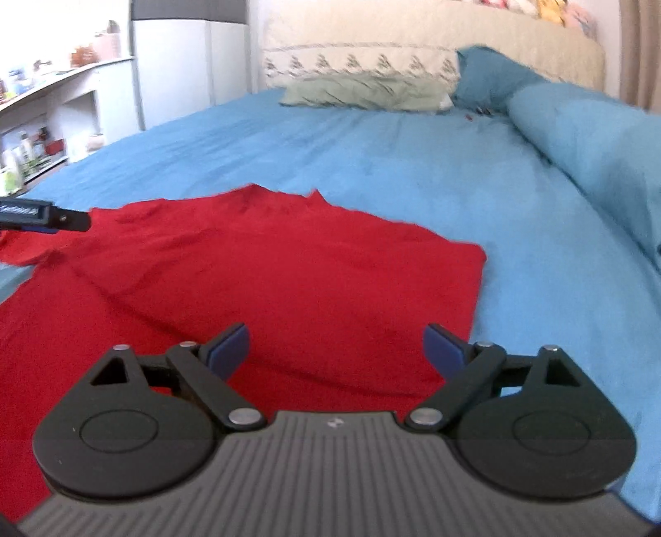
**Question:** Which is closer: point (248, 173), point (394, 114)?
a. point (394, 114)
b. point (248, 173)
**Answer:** b. point (248, 173)

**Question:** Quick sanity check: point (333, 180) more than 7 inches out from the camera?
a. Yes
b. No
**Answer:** a. Yes

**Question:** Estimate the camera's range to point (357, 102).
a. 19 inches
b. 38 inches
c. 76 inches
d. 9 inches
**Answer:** b. 38 inches

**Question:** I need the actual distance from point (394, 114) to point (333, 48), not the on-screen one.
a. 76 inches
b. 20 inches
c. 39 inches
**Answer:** b. 20 inches

